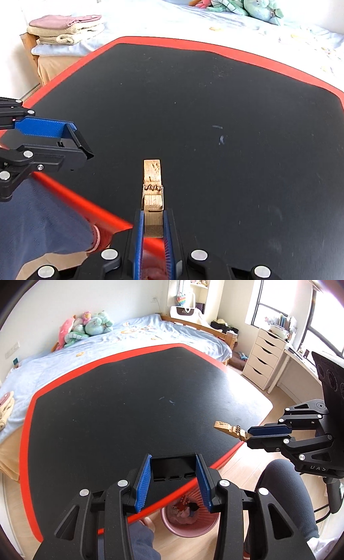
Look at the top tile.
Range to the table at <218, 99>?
Approximately 35.1 cm

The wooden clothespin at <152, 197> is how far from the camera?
Approximately 12.6 cm

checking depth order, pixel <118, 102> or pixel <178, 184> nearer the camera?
Pixel <178, 184>

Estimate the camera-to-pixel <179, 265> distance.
Approximately 6.7 cm

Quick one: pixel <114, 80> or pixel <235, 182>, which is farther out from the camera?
Pixel <114, 80>

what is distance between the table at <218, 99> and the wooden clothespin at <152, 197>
Approximately 26.7 cm

